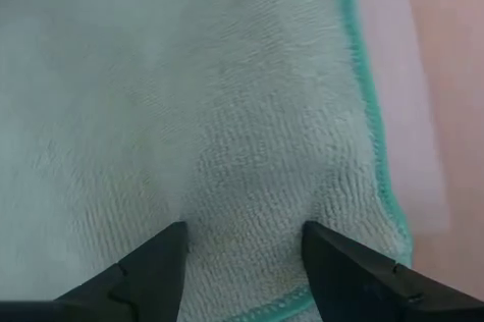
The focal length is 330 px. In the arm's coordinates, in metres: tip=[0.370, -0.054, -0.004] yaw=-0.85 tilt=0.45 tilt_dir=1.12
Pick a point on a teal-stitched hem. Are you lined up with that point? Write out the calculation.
Teal-stitched hem: at (375, 145)
Where the gripper would land: (246, 232)
Error right in the picture ≈ 0.042 m
Error up in the picture ≈ 0.030 m
Picture right, in the arm's axes = (cos(yaw), sin(yaw)) = (cos(-0.85), sin(-0.85)) = (0.660, -0.751)
Picture up, in the arm's axes = (-sin(yaw), cos(yaw)) = (0.751, 0.660)
Move = error right · picture right + error up · picture up = 0.042 · (0.660, -0.751) + 0.030 · (0.751, 0.660) = (0.050, -0.012) m
Goal = tip + move = (0.370, -0.054) + (0.050, -0.012) = (0.420, -0.066) m
Distance to move = √(0.050² + (-0.012)²) = 0.051 m
Lined up (within 0.02 m)? 0.051 ≥ 0.02, so no
